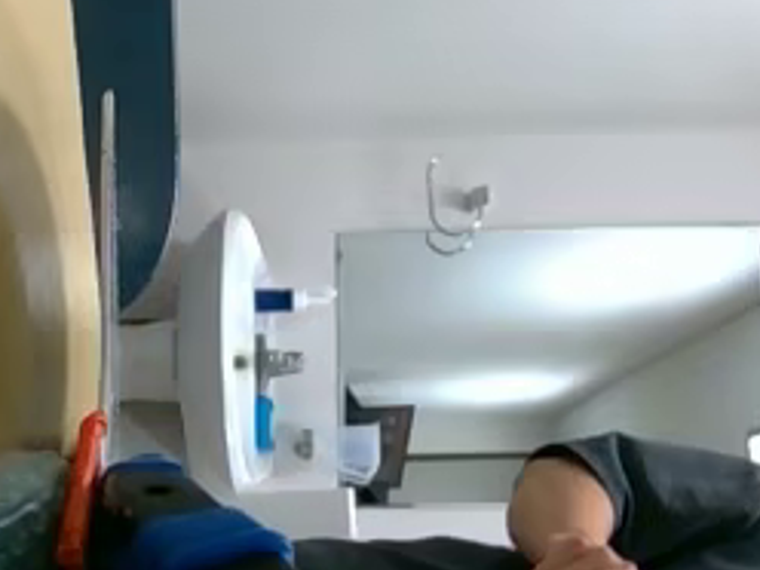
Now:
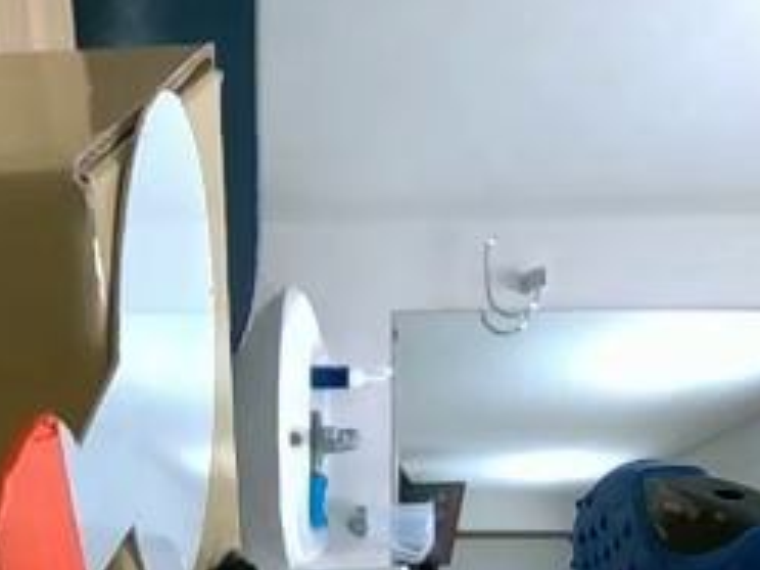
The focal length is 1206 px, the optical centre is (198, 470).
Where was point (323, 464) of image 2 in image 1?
[268, 387]
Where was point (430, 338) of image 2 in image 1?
[375, 259]
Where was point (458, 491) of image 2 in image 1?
[407, 414]
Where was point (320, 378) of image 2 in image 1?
[264, 301]
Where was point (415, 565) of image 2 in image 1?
[361, 487]
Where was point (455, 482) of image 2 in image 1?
[404, 405]
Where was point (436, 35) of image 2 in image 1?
out of view
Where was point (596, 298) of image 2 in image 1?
[539, 217]
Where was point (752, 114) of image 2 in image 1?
[692, 28]
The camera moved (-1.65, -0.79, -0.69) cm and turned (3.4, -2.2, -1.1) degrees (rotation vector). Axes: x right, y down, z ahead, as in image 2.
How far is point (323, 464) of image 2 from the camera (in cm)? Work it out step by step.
In image 1: (268, 387)
Lens distortion: small
With the camera's turn undone = (268, 387) rotated by (-3.4, 2.2, 1.1) degrees = (315, 460)
Disparity in x = 315 - 323 = -8 px, too small to triangulate
Estimated depth: about 279.9 cm
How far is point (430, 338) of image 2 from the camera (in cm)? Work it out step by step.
In image 1: (375, 259)
Lens distortion: small
With the camera's turn undone = (375, 259) rotated by (-3.4, 2.2, 1.1) degrees = (424, 335)
Disparity in x = 424 - 430 = -6 px, too small to triangulate
Estimated depth: about 293.7 cm
